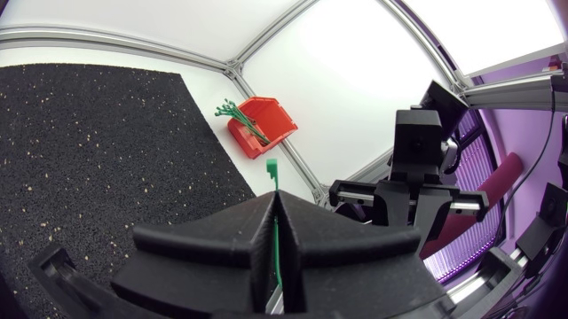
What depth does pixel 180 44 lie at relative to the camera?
57.3 centimetres

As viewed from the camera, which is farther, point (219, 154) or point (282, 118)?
point (282, 118)

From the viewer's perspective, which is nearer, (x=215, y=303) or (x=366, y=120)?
(x=215, y=303)

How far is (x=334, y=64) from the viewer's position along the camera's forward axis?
2.418 feet

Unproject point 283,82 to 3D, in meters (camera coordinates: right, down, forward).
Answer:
(0.033, -0.261, 0.822)

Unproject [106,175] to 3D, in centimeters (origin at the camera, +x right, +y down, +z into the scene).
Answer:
(-24.7, 4.6, 21.5)

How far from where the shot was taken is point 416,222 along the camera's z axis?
4.33 inches

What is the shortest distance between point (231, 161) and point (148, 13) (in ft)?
1.56

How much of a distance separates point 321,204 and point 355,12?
79.4 centimetres

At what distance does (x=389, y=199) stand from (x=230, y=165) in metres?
0.40

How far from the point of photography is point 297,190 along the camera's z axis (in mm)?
712

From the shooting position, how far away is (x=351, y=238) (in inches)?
1.53

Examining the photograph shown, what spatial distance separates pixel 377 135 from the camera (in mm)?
719

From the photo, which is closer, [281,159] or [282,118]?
[282,118]

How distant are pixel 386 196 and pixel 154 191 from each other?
0.32 m

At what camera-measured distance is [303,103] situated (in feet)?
2.65

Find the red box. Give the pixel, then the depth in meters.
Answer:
(266, 119), 0.743 meters

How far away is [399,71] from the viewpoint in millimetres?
646
